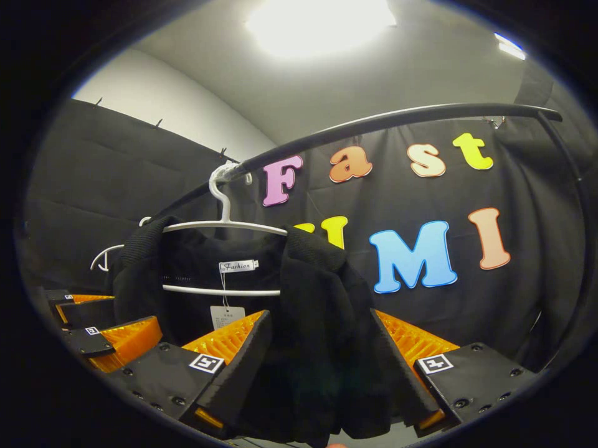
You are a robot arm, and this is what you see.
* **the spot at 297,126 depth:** 224 centimetres.
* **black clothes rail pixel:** 407,118
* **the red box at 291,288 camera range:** Not in frame.
